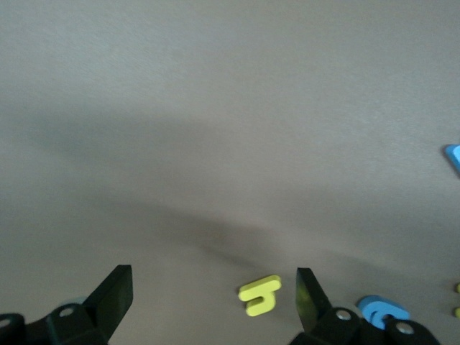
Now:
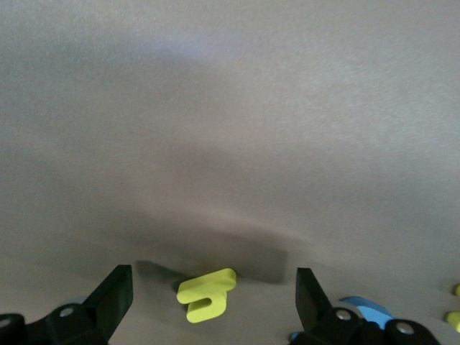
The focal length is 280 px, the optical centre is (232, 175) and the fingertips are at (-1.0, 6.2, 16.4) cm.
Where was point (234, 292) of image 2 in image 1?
[280, 292]
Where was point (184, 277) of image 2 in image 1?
[243, 282]
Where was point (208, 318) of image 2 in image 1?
[262, 312]
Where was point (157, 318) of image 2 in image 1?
[222, 314]
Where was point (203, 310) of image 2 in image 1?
[258, 306]
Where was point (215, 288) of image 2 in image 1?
[266, 289]
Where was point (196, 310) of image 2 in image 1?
[253, 306]
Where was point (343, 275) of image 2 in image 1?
[361, 278]
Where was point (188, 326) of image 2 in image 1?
[248, 319]
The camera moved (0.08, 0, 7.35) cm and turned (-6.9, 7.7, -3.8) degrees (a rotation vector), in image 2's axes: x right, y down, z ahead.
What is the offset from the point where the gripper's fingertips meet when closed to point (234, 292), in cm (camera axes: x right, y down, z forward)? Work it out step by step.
Match in image 1: (280, 292)
Lens distortion: small
Without the rotation = (280, 292) rotated by (6.9, -7.7, 3.8) degrees = (234, 255)
Shift in y = 255 - 292 = -37 px
Pixels from centre = 255 - 175 = 80 px
Depth = (focal length × move down - pixels from centre × move ahead) / shift = (280 × 0 - 80 × 7.35) / (-37) = (0 - 588) / (-37) = -588 / (-37) = 15.9 cm
Right of the camera = (x - centre x) × depth / focal length = (234 - 232) × 15.9 / 280 = 0.1 cm
Down from the camera = (y - centre y) × depth / focal length = (292 - 175) × 15.9 / 280 = 6.6 cm
From the fingertips = (right, down, depth) - fingertips = (0.1, 6.6, 15.9) - (-1.0, 6.2, 16.4) = (1.1, 0.4, -0.5) cm
If I closed now, would that point be between the fingertips? yes
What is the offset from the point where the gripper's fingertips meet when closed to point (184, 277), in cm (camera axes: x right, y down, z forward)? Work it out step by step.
Match in image 1: (243, 282)
Lens distortion: small
Without the rotation = (243, 282) rotated by (6.9, -7.7, 3.8) degrees = (200, 245)
Shift in y = 245 - 277 = -32 px
Pixels from centre = 245 - 175 = 70 px
Depth = (focal length × move down - pixels from centre × move ahead) / shift = (280 × 0 - 70 × 7.35) / (-32) = (0 - 514.5) / (-32) = -514.5 / (-32) = 16.1 cm
Right of the camera = (x - centre x) × depth / focal length = (184 - 232) × 16.1 / 280 = -2.8 cm
Down from the camera = (y - centre y) × depth / focal length = (277 - 175) × 16.1 / 280 = 5.9 cm
From the fingertips = (right, down, depth) - fingertips = (-2.8, 5.9, 16.1) - (-1.0, 6.2, 16.4) = (-1.8, -0.3, -0.3) cm
If I closed now, would that point be between the fingertips? yes
